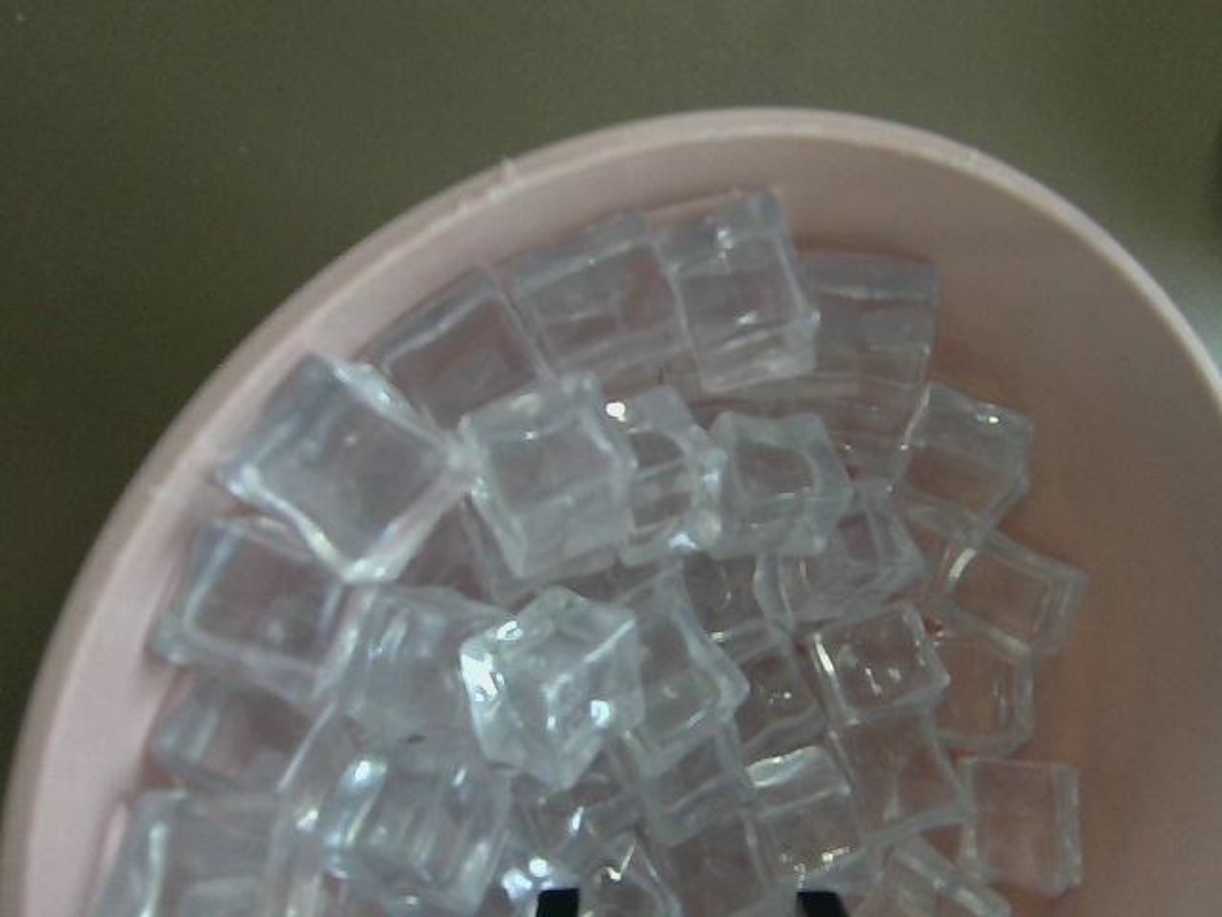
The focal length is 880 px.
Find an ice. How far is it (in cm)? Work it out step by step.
Position in the image: (337, 457)
Opposite edges: (266, 403), (430, 528)
Span in the image = √((430 − 266)² + (528 − 403)²) = 206 px
Actual span ≈ 3.1 cm
Depth = focal length × actual span / span in the image = 880 × 3.1 / 206 = 13.2 cm
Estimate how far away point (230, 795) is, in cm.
12.9
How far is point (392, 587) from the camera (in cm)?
14.6
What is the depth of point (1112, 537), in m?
0.161
